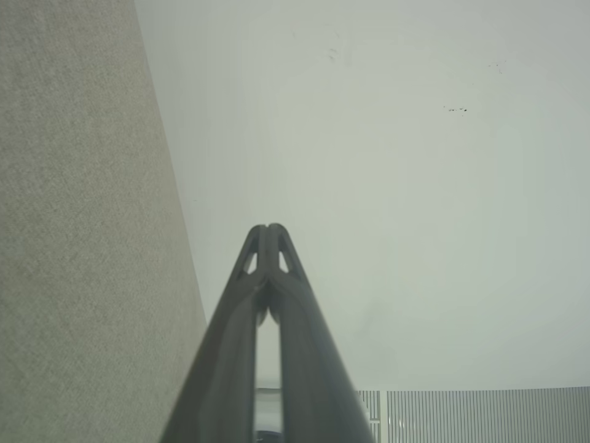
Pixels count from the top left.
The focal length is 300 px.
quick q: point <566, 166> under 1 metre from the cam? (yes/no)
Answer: yes
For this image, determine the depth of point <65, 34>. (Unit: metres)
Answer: 0.17 metres
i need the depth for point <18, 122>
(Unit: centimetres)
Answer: 14 centimetres
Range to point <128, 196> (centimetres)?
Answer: 25 centimetres
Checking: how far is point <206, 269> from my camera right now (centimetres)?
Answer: 81 centimetres
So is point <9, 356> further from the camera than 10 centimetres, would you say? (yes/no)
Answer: yes
